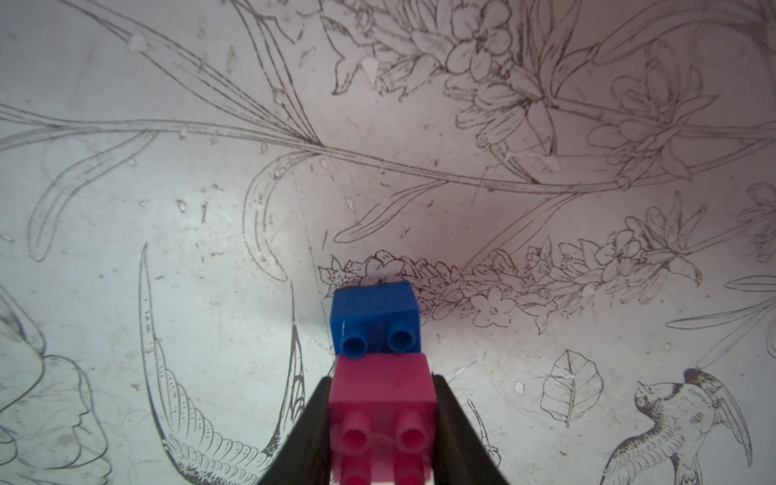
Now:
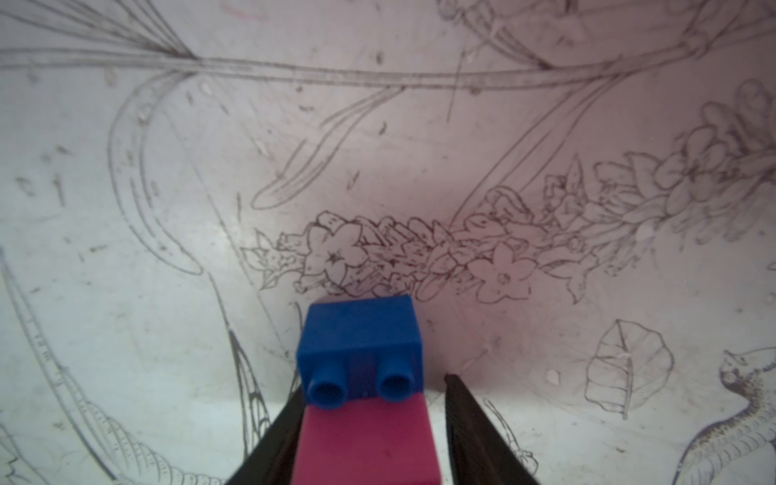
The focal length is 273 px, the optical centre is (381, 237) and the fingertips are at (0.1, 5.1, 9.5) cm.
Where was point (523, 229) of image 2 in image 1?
[510, 279]
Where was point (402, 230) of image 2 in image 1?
[430, 269]
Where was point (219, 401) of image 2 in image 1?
[269, 379]
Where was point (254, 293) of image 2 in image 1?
[319, 299]
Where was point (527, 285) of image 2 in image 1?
[508, 317]
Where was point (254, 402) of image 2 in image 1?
[296, 383]
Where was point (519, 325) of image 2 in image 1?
[500, 345]
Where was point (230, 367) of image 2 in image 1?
[286, 353]
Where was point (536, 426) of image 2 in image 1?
[503, 426]
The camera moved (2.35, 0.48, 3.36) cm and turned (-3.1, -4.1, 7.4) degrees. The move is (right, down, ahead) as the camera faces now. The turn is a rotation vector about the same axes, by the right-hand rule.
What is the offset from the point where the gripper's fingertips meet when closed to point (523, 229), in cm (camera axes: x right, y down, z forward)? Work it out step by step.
In image 1: (510, 279)
Lens distortion: small, but non-square pixels can throw off triangulation
Depth ≈ 7.9 cm
Right of the camera = (x - centre x) · depth / focal length = (523 - 381) · 7.9 / 273 = 4.1 cm
Down from the camera = (y - centre y) · depth / focal length = (229 - 237) · 7.9 / 273 = -0.2 cm
Offset = (right, down, depth) - fingertips = (4.1, -0.2, 7.9) - (0.1, 5.1, 9.5) = (4.0, -5.3, -1.6) cm
Is that point where the fingertips would close? no
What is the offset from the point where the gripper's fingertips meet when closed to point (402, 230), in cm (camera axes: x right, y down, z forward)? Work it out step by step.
In image 1: (430, 269)
Lens distortion: small
Without the rotation = (430, 269) rotated by (3.1, 4.1, -7.4) degrees = (453, 247)
Disparity in x = 453 - 402 = 51 px
Pixels from centre = 453 - 381 = 72 px
Depth = (focal length · move right - pixels from centre · move ahead) / disparity = (273 · 2.35 - 72 · 3.36) / 51 = (641.55 - 241.92) / 51 = 399.63 / 51 = 7.8 cm
Right of the camera = (x - centre x) · depth / focal length = (402 - 381) · 7.8 / 273 = 0.6 cm
Down from the camera = (y - centre y) · depth / focal length = (230 - 237) · 7.8 / 273 = -0.2 cm
Offset = (right, down, depth) - fingertips = (0.6, -0.2, 7.8) - (0.1, 5.1, 9.5) = (0.5, -5.3, -1.7) cm
Is that point where the fingertips would close? no
